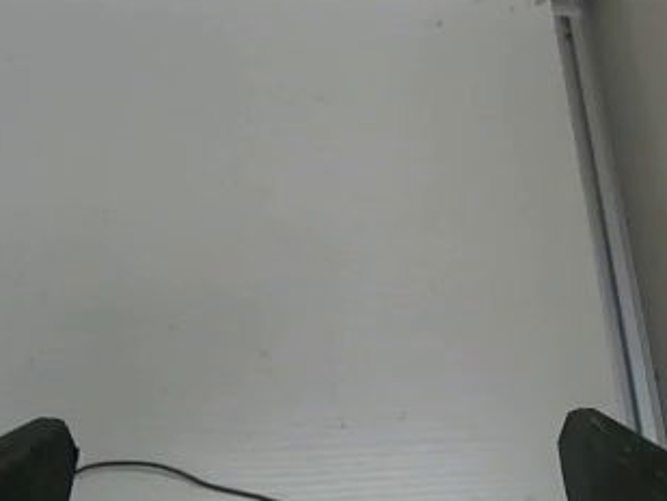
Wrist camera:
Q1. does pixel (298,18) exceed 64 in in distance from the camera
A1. Nope.

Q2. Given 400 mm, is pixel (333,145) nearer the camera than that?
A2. Nope.

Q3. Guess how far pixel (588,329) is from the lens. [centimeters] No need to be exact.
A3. 56 cm.

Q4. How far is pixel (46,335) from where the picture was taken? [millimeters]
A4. 528 mm.

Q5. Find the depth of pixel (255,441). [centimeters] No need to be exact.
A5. 51 cm.

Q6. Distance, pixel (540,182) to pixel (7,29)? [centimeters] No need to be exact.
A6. 40 cm.

